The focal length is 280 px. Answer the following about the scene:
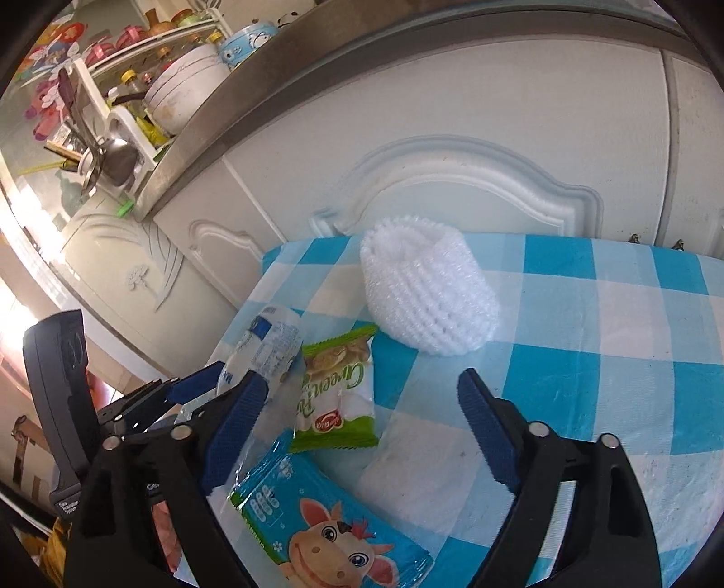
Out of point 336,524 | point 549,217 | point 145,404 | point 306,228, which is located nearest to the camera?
point 336,524

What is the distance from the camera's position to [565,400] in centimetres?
11.0

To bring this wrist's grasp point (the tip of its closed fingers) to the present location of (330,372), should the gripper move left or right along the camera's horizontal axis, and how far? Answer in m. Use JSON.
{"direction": "left", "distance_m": 0.021}

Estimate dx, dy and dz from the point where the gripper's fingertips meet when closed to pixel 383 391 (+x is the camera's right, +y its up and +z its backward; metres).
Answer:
(0.011, -0.019, -0.033)

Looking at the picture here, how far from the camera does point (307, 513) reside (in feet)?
0.370

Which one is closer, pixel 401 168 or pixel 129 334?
pixel 401 168

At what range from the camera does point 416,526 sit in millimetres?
102

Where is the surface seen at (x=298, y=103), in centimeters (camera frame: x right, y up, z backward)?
(-5.3, 15.9, -18.1)

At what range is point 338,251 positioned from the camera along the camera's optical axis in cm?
28.2

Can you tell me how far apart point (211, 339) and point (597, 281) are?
2.832 ft

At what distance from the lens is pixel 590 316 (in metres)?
0.128

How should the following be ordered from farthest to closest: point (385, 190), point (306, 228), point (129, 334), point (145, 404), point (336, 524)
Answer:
point (129, 334)
point (306, 228)
point (385, 190)
point (145, 404)
point (336, 524)

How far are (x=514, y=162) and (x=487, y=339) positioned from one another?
0.124 metres

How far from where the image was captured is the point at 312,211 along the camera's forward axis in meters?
0.288

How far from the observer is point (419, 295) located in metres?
0.132

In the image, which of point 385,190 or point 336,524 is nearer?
point 336,524

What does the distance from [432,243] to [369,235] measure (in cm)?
4.9

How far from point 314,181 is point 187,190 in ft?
0.819

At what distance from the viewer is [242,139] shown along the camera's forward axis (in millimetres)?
231

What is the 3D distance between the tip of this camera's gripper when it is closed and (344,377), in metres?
0.027

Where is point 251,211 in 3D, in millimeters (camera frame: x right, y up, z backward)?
(-145, 113, -328)

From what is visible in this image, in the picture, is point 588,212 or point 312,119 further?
point 312,119

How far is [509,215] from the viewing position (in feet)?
0.627

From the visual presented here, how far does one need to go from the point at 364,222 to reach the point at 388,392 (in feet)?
0.562

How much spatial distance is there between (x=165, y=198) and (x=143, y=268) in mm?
287

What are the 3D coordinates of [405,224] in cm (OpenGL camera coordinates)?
(2.4, 4.3, -15.6)

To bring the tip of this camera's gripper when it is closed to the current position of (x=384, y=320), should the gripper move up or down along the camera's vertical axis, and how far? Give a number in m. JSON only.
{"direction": "up", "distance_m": 0.025}
